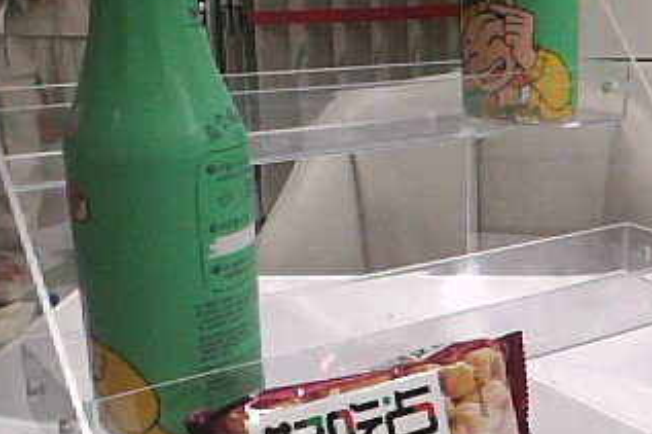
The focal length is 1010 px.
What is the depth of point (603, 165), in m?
1.08
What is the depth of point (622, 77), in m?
0.59
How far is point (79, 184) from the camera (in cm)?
35.9
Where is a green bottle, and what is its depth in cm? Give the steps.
Position in the image: (159, 175)
Edges: (67, 160), (245, 141)
Apparent size = sqrt((245 - 67)^2 + (160 - 141)^2) = 179 px
Actual size ≈ 6.1 cm
Depth = focal length * actual size / apparent size = 1010 * 6.1 / 179 = 34.4 cm
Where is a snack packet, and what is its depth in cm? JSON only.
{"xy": [453, 402], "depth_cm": 39.5}
